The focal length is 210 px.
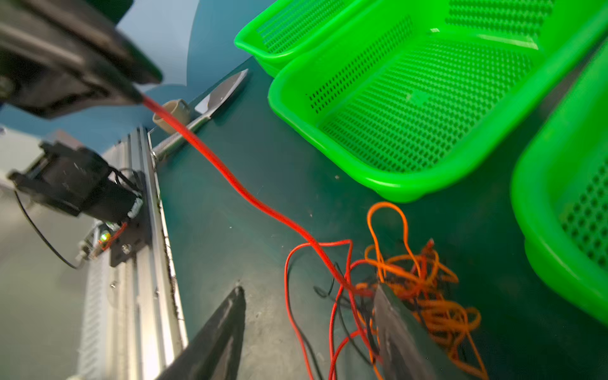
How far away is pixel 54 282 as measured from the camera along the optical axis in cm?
38.5

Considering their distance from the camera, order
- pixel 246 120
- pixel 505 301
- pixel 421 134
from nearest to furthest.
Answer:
1. pixel 505 301
2. pixel 421 134
3. pixel 246 120

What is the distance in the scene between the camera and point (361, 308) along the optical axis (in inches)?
8.41

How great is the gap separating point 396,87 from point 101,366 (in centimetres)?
55.8

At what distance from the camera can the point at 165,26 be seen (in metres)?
0.547

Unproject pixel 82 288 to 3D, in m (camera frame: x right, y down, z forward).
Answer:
(-0.370, 0.170, 0.355)

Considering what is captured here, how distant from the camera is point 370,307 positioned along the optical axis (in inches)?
8.33

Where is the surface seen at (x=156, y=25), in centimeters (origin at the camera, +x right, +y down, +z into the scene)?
(-37.4, -36.2, 53.8)

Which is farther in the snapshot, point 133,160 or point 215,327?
point 133,160

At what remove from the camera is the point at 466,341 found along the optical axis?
17.8 cm

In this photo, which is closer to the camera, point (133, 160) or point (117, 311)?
point (117, 311)

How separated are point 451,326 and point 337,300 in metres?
0.100

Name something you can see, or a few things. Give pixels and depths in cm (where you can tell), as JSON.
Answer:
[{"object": "knot", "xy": [418, 283]}, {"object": "beige ring", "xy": [174, 110]}, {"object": "metal trowel", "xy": [227, 88], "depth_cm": 55.3}, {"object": "red cable", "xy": [230, 179]}]

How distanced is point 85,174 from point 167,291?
0.679 ft

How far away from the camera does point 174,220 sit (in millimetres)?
374

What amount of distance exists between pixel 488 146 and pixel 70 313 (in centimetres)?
57.7

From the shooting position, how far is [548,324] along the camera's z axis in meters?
0.169

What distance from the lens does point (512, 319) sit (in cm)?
17.6
